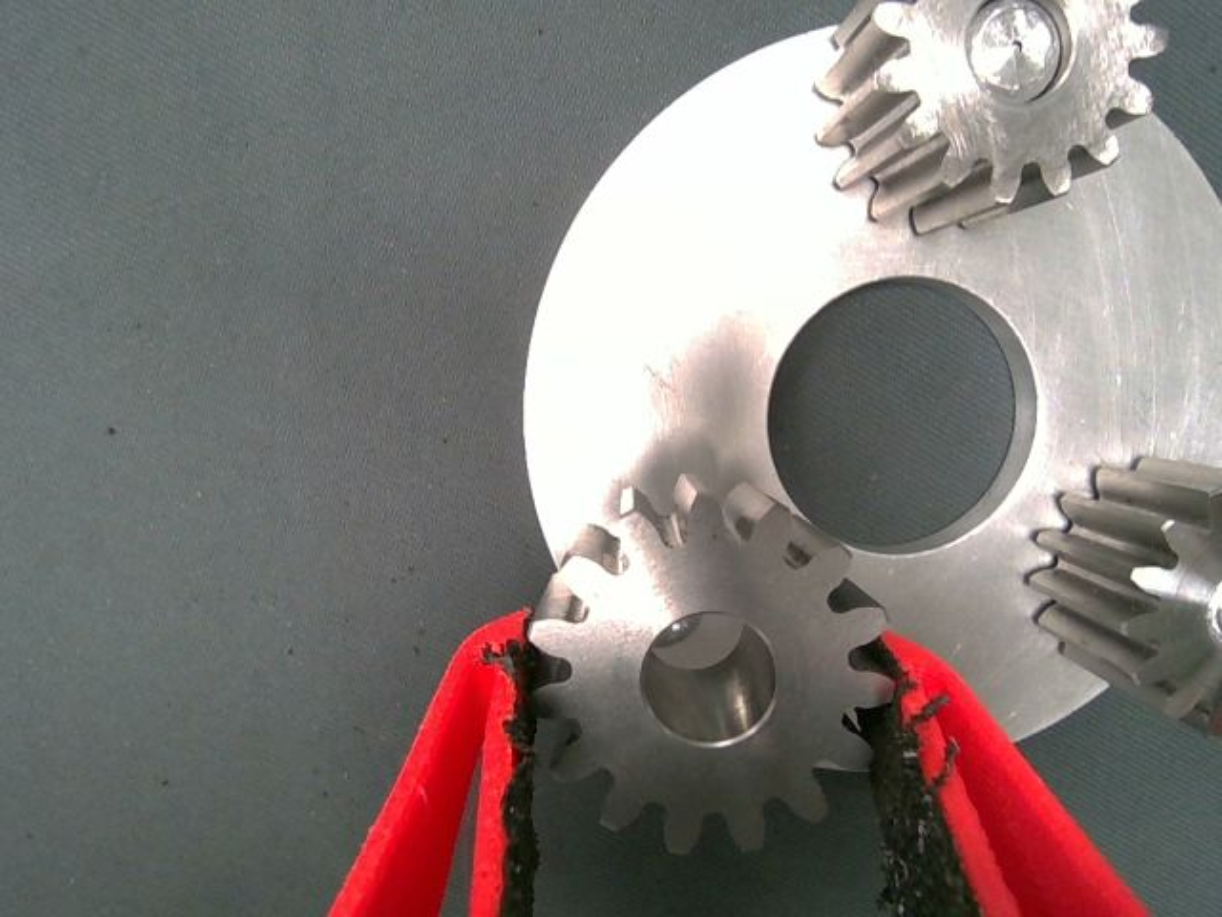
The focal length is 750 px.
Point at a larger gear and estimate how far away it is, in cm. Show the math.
Location: (978, 109)
Opposite edges: (835, 116), (1140, 116)
Size in pixels = 1140 - 835 = 305 px
Real size ≈ 4.3 cm
Depth = focal length × real size / size in pixels = 750 × 4.3 / 305 = 10.6 cm
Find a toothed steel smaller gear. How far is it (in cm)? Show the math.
Location: (736, 711)
Opposite edges: (607, 824), (806, 525)
Size in pixels = √((806 - 607)² + (824 - 525)²) = 359 px
Real size ≈ 4.2 cm
Depth = focal length × real size / size in pixels = 750 × 4.2 / 359 = 8.8 cm
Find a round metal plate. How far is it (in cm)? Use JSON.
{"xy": [715, 237], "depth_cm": 13.2}
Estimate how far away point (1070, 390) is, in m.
0.14
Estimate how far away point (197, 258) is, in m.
0.13
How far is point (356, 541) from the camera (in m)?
0.14
